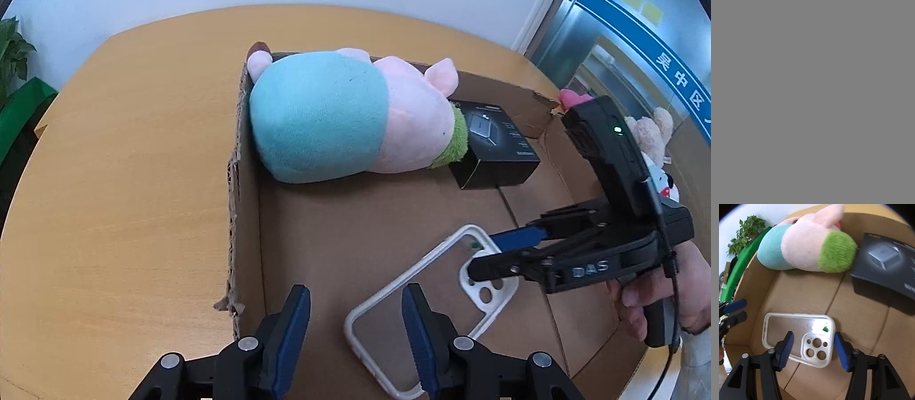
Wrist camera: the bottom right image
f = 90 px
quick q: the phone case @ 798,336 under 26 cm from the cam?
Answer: Yes.
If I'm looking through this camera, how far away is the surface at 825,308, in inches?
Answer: 5.4 in from the camera.
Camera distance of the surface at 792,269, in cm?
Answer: About 19.5 cm from the camera.
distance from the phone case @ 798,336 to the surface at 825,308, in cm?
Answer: Roughly 6.4 cm in a straight line.
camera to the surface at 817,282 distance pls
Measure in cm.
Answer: The depth is 15.5 cm.
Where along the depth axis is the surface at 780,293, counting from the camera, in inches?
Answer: 7.3 in from the camera.
